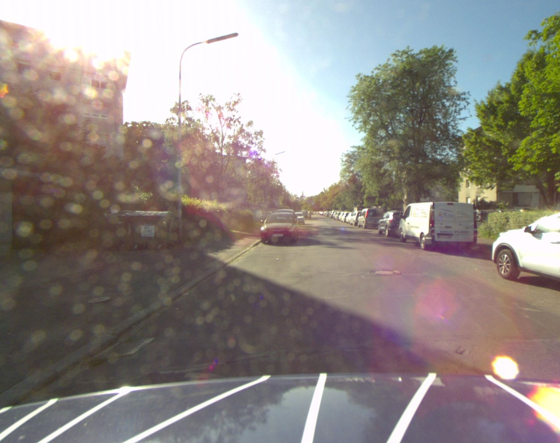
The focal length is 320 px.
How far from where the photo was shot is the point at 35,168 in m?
13.3

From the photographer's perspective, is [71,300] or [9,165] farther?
[9,165]

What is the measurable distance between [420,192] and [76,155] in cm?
2973

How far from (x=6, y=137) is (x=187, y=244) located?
7.05m

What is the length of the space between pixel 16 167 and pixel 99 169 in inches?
194

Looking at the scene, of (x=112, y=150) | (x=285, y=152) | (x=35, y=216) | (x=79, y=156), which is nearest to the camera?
(x=35, y=216)

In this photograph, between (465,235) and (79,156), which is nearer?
(465,235)

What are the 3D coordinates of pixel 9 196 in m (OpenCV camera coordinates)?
(-9.18, -0.90, 12.59)

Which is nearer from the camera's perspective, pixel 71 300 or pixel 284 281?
pixel 71 300

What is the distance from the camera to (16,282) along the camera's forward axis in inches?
323

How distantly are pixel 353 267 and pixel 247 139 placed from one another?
30037mm

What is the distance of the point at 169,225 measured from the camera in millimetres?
12820

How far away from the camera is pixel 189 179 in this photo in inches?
1927

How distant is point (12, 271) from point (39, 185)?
5162 mm

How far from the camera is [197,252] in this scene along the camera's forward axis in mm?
13311

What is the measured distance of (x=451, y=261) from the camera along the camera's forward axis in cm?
1048

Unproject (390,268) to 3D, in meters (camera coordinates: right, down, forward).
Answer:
(3.29, 1.37, 9.08)

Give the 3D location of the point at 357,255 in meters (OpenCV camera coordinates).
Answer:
(3.09, 1.29, 12.20)

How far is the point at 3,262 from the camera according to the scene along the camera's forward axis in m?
11.1

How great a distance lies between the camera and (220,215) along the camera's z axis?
65.9ft

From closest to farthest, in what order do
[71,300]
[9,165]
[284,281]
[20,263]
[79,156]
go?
[71,300], [284,281], [20,263], [9,165], [79,156]

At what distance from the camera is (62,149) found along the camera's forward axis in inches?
541

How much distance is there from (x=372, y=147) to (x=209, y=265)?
32166 mm
